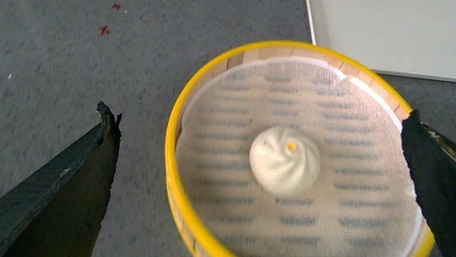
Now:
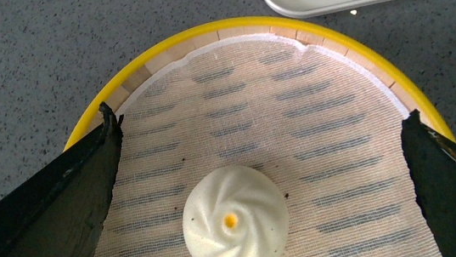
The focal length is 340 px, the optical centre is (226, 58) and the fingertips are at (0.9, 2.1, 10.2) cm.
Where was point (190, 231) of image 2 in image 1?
[260, 151]
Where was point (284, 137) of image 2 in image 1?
[320, 127]
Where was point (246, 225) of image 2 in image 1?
[300, 152]
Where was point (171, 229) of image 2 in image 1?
[236, 158]
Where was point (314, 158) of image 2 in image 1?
[337, 145]
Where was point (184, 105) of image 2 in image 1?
[256, 90]
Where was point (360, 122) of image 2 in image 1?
[370, 132]
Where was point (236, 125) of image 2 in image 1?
[289, 111]
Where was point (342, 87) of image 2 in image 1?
[362, 108]
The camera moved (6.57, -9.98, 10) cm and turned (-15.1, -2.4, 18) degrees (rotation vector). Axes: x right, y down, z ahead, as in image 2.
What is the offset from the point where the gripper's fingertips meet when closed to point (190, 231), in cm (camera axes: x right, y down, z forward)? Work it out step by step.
In image 1: (260, 151)
Lens distortion: small
Corrected for the turn = (260, 151) rotated by (15.1, 2.4, -18) degrees = (286, 44)
Parallax in y = 44 - 231 = -187 px
Pixels from centre = 44 - 58 = -14 px
Depth = (focal length * move down - pixels from centre * move ahead) / parallax = (340 * (-9.98) - (-14) * 10) / (-187) = (-3393.2 - (-140)) / (-187) = -3253.2 / (-187) = 17.4 cm
Right of the camera = (x - centre x) * depth / focal length = (190 - 226) * 17.4 / 340 = -1.8 cm
Down from the camera = (y - centre y) * depth / focal length = (231 - 58) * 17.4 / 340 = 8.9 cm
From the fingertips = (right, down, depth) - fingertips = (-1.8, 8.9, 17.4) - (0.9, 2.1, 10.2) = (-2.7, 6.8, 7.2) cm
Between the fingers? no
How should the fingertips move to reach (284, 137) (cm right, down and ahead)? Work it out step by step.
In image 1: (320, 127)
Lens distortion: small
Corrected for the turn = (320, 127) rotated by (15.1, 2.4, -18) degrees = (338, 3)
Parallax in y = 3 - 137 = -134 px
Pixels from centre = 3 - 58 = -55 px
Depth = (focal length * move down - pixels from centre * move ahead) / parallax = (340 * (-9.98) - (-55) * 10) / (-134) = (-3393.2 - (-550)) / (-134) = -2843.2 / (-134) = 21.2 cm
Right of the camera = (x - centre x) * depth / focal length = (284 - 226) * 21.2 / 340 = 3.6 cm
Down from the camera = (y - centre y) * depth / focal length = (137 - 58) * 21.2 / 340 = 4.9 cm
From the fingertips = (right, down, depth) - fingertips = (3.6, 4.9, 21.2) - (0.9, 2.1, 10.2) = (2.7, 2.8, 11.0) cm
Between the fingers? no
